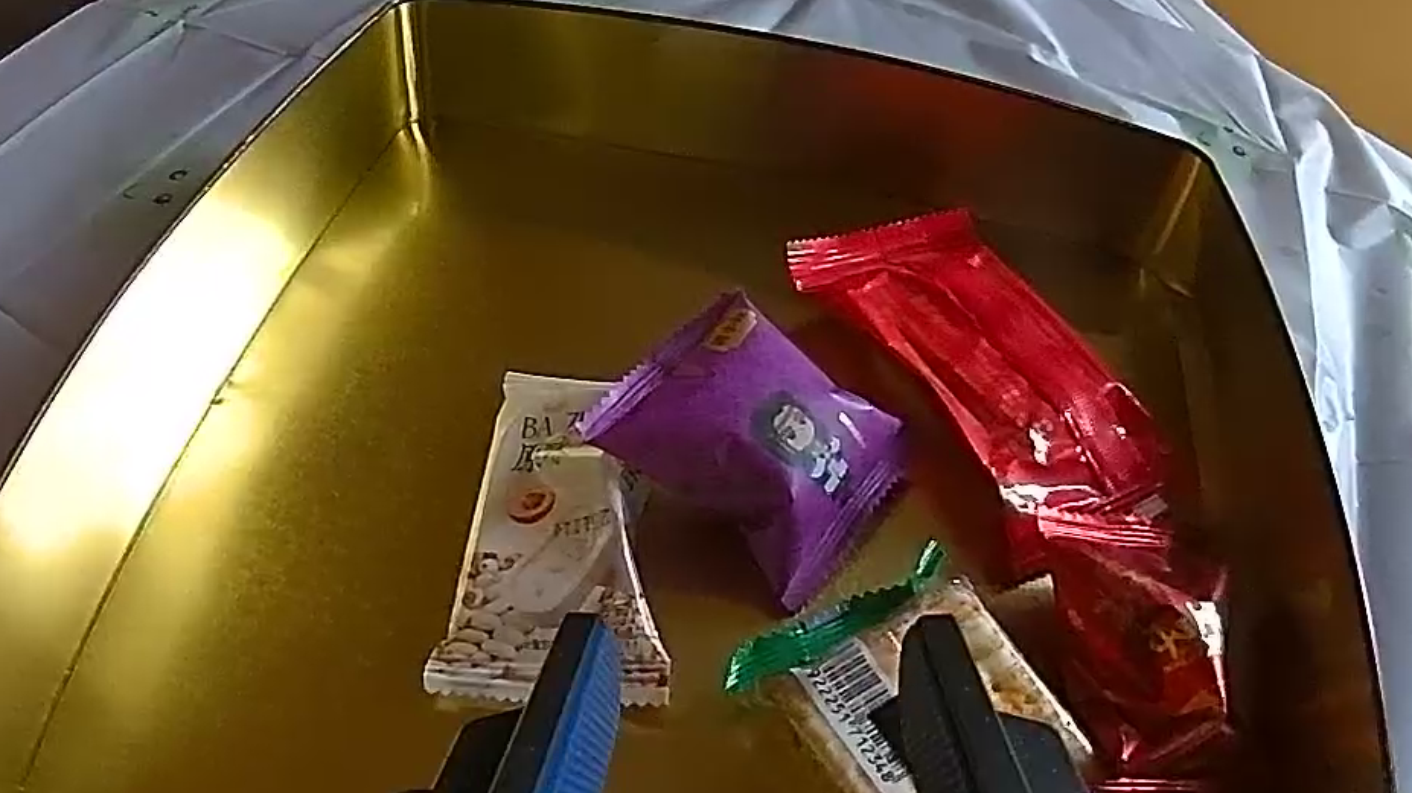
Prompt: Determine whether the purple packet @ (751, 443) is narrower than 0.8 inches.
Response: no

Prompt: Which is closer: the long red packet @ (983, 358), the purple packet @ (751, 443)?
Response: the purple packet

Prompt: So how far away from us is the tin in this picture (inches)? Round it. Say it as you would aloud.
Response: eight inches

